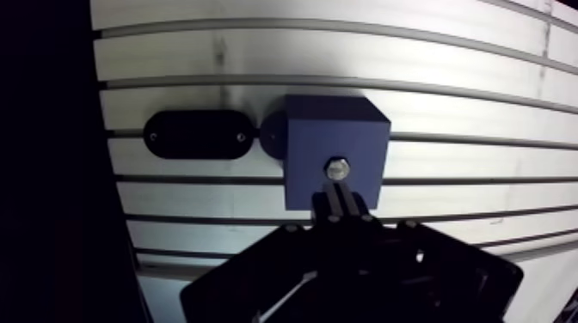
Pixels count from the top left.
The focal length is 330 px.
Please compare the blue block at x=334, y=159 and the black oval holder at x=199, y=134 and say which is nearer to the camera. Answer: the blue block
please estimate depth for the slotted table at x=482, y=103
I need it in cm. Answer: 28.8cm
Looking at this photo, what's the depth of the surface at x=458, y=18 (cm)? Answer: 25.2cm
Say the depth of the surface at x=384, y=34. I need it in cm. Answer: 26.8cm
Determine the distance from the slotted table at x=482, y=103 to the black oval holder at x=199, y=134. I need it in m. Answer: 0.283m
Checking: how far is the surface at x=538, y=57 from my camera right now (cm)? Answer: 26.9cm
